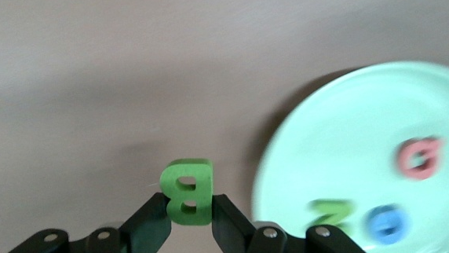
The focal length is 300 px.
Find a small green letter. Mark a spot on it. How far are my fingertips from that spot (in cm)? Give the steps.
Where the fingertips would meet: pixel (190, 205), depth: about 16.4 cm
Small green letter: pixel (190, 205), depth: about 15.0 cm
Ahead = object depth - fingertip depth = 15.0 - 16.4 = -1.4 cm
Right of the fingertips: about 0.1 cm
Down from the fingertips: about -0.5 cm
Total distance = sqrt(ahead^2 + right^2 + down^2) = sqrt((-1.4)^2 + 0.1^2 + (-0.5)^2) = 1.5 cm
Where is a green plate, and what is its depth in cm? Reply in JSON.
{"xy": [333, 152], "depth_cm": 23.7}
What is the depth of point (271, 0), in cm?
22.3
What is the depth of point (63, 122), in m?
0.232
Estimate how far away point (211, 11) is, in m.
0.223
